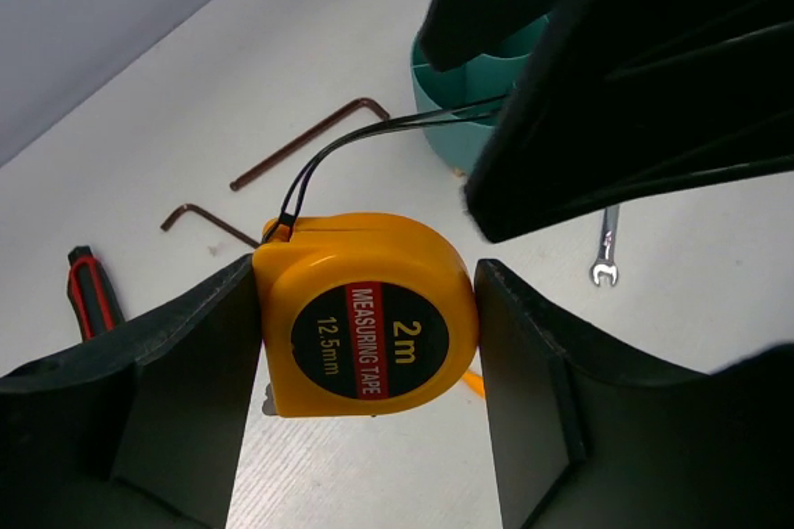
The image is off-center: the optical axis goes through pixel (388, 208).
Q: Locate the hex key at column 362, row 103 in 3D relative to the camera. Output x, y, z in centimeters, where the axes are x right, y up, z backward.
A: (-2.6, 10.2, -52.7)
Q: What are the camera-frame x, y, z coordinates of the yellow tape measure, in centimeters? The axes are x right, y up, z backward.
A: (-0.5, -2.1, -12.6)
